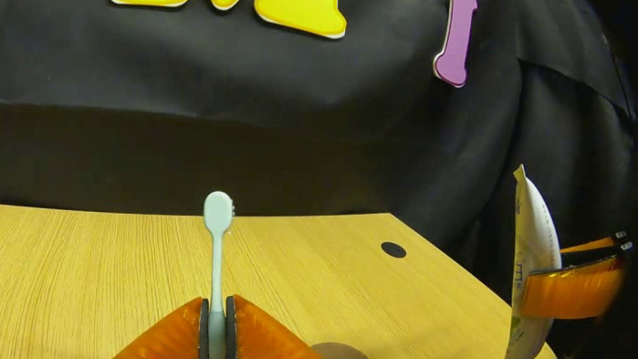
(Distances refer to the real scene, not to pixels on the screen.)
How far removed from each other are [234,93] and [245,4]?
149 mm

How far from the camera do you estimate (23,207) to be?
0.816 feet

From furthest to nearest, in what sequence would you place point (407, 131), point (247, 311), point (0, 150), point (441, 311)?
point (407, 131) → point (441, 311) → point (0, 150) → point (247, 311)

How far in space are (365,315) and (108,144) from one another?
0.418m

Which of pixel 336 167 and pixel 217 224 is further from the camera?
pixel 336 167

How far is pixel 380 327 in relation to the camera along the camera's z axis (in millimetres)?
323

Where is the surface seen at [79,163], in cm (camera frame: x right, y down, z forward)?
(-30.6, -2.7, 28.5)

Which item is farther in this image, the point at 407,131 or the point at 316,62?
the point at 407,131

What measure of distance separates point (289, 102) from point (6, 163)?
1.401ft

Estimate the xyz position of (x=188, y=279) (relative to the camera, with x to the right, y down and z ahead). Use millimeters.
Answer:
(-142, 132, 291)

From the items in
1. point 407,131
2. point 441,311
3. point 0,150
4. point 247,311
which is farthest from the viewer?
point 407,131

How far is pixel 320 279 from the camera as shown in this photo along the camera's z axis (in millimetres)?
378

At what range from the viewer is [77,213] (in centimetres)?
30.0

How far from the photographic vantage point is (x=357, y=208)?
593 mm

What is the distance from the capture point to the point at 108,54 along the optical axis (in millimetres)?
256

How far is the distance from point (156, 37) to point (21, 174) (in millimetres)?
286

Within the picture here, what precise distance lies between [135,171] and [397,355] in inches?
17.12

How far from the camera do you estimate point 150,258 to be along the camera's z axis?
29.2 cm

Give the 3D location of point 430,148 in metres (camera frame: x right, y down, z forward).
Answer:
(0.258, -0.077, 0.629)

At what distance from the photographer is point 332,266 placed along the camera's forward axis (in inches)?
16.41

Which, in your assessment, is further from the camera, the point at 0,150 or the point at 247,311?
the point at 0,150

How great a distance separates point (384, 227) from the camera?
1.979 ft

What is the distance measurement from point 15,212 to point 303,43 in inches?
20.03
